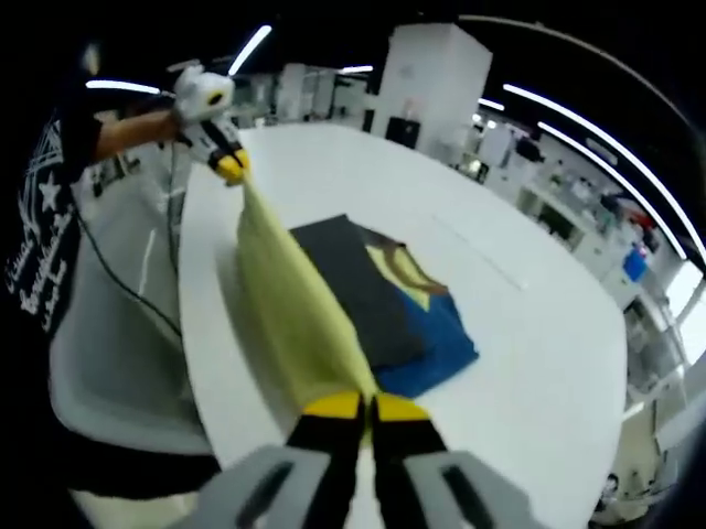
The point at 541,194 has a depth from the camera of 166.9 cm.
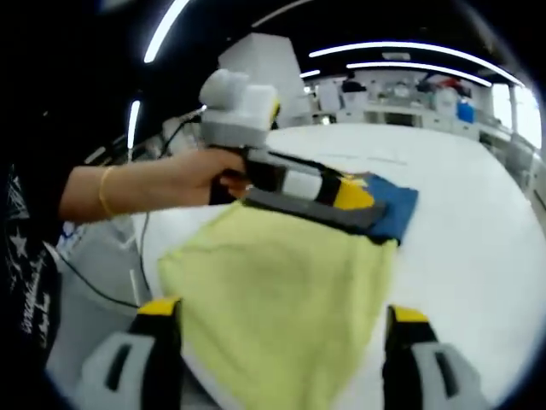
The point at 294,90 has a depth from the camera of 260.5 cm.
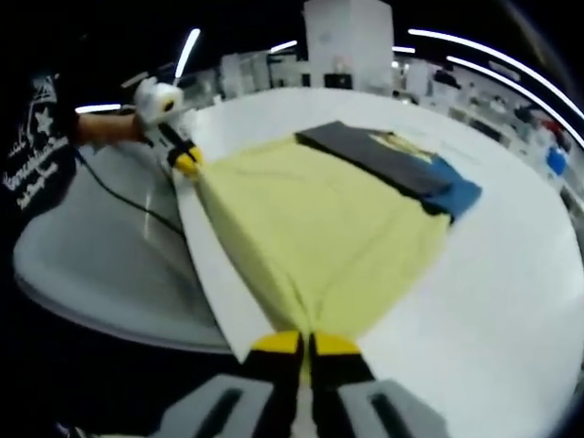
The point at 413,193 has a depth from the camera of 20.4 cm.
